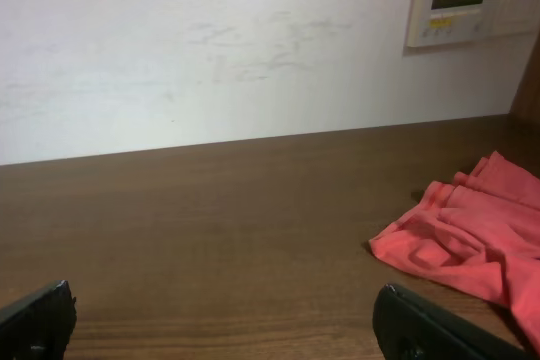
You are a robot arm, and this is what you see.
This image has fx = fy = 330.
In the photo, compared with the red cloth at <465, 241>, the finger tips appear lower.
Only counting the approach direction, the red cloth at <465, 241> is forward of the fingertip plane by 19 centimetres.
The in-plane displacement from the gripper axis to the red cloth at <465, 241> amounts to 24 centimetres to the right and 12 centimetres down.
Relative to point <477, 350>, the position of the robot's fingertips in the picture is higher.
